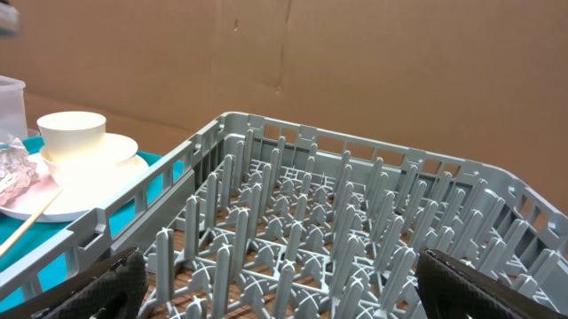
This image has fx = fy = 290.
[request] Is it the case that the point at (274, 143) lies farther from the camera than the point at (219, 259)?
[reply] Yes.
[request] Estimate the distance that separates the point at (228, 50) and the point at (392, 178). Answer in a sentence.
[reply] The segment joining the point at (228, 50) and the point at (392, 178) has a length of 39.8 centimeters.
[request] Depth of the point at (86, 96) from the viewer? Answer in a sentence.
[reply] The camera depth at the point at (86, 96) is 70.1 centimeters.
[request] Can you tell how far the point at (228, 50) is from the camera? Answer in a sentence.
[reply] The point at (228, 50) appears at a camera distance of 57.7 centimeters.
[request] What distance is the point at (320, 190) from the camera at? Answer in a sentence.
[reply] The point at (320, 190) lies at roughly 46.3 centimeters from the camera.
[request] Of the two, the point at (392, 178) and the point at (242, 92), which one is farther back? Answer in a sentence.
[reply] From the camera's viewpoint, the farther of the point at (392, 178) and the point at (242, 92) is the point at (242, 92).
[request] What's the straight distance from the point at (86, 96) over to the point at (219, 259)? Reply in plain English.
[reply] Straight-line distance, the point at (86, 96) to the point at (219, 259): 68.2 centimeters.
